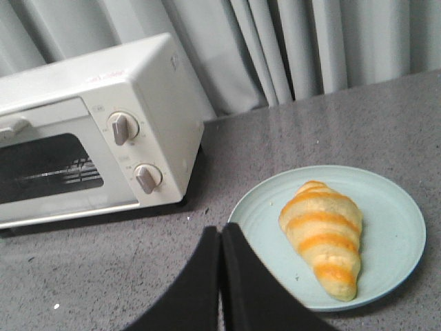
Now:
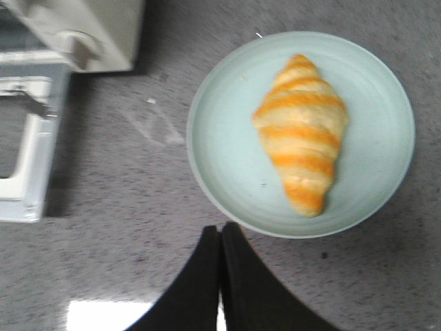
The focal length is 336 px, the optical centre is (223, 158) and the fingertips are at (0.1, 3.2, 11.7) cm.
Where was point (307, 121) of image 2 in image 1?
[322, 209]
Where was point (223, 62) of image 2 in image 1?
[253, 188]
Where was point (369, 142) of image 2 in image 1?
[388, 235]
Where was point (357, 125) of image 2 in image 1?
[374, 225]
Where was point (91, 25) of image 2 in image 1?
[159, 159]
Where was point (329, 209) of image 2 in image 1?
[364, 293]
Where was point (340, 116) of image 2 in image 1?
[352, 209]
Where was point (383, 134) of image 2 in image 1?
[399, 228]
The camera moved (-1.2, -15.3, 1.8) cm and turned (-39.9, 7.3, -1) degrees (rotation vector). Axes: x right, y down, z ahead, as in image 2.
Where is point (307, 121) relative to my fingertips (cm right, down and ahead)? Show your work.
Same point in image 1: (322, 209)
Lens distortion: small
With the camera's turn undone = (322, 209) rotated by (39.9, -7.3, 1) degrees = (288, -42)
Shift in y = -42 − 121 = -163 px
Pixels from centre = -42 − 158 = -200 px
Depth = (focal length × move down − pixels from centre × move ahead) ÷ shift = (336 × (-15.3) − (-200) × 1.8) ÷ (-163) = (-5140.8 − (-360)) ÷ (-163) = -4780.8 ÷ (-163) = 29.3 cm
Right of the camera = (x − centre x) × depth ÷ focal length = (307 − 223) × 29.3 ÷ 336 = 7.3 cm
Down from the camera = (y − centre y) × depth ÷ focal length = (121 − 158) × 29.3 ÷ 336 = -3.2 cm
Offset = (right, down, depth) − fingertips = (7.3, -3.2, 29.3) − (0.1, 3.2, 11.7) = (7.2, -6.4, 17.6) cm
Between the fingers? no
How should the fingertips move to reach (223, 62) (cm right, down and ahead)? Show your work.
Same point in image 1: (253, 188)
Lens distortion: small
With the camera's turn undone = (253, 188) rotated by (39.9, -7.3, 1) degrees = (212, -75)
Shift in y = -75 − 62 = -137 px
Pixels from centre = -75 − 158 = -233 px
Depth = (focal length × move down − pixels from centre × move ahead) ÷ shift = (336 × (-15.3) − (-233) × 1.8) ÷ (-137) = (-5140.8 − (-419.4)) ÷ (-137) = -4721.4 ÷ (-137) = 34.5 cm
Right of the camera = (x − centre x) × depth ÷ focal length = (223 − 223) × 34.5 ÷ 336 = 0.0 cm
Down from the camera = (y − centre y) × depth ÷ focal length = (62 − 158) × 34.5 ÷ 336 = -9.9 cm
Offset = (right, down, depth) − fingertips = (0.0, -9.9, 34.5) − (0.1, 3.2, 11.7) = (-0.1, -13.1, 22.8) cm
Between the fingers? no
